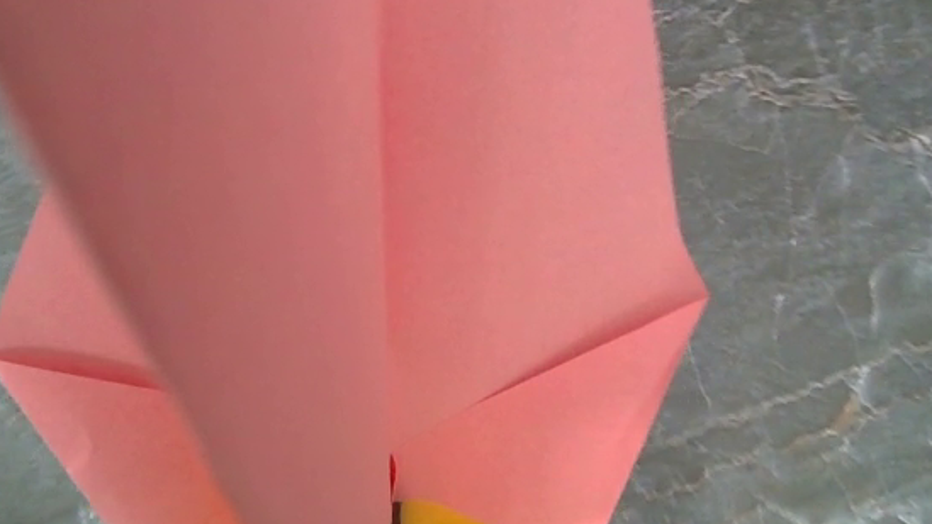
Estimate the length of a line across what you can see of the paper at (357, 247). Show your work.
Physical size ≈ 12.6 cm
Edges: (1, 311), (671, 191)
Apparent size = sqrt((671 - 1)^2 + (311 - 191)^2) = 681 px
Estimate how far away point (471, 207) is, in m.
0.111
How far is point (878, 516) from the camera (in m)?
0.133
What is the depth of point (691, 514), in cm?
13.3
